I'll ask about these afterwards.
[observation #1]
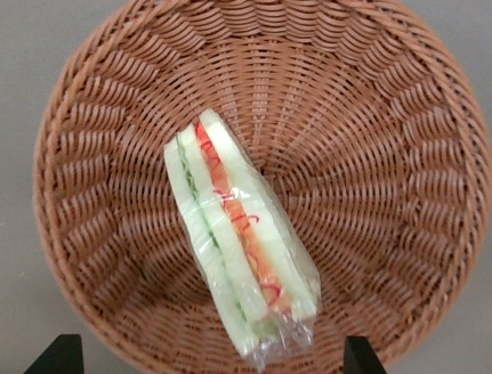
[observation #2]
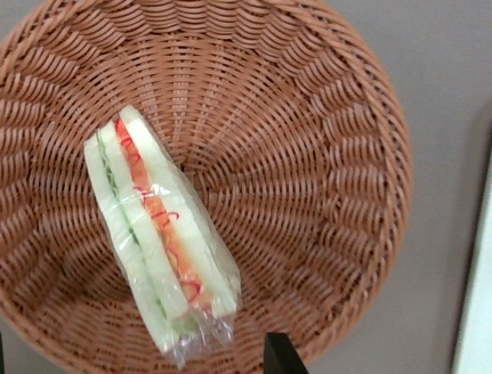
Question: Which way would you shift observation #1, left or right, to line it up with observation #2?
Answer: Left.

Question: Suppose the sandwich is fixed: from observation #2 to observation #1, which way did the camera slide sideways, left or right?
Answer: Left.

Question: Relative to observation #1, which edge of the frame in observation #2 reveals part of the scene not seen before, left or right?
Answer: Right.

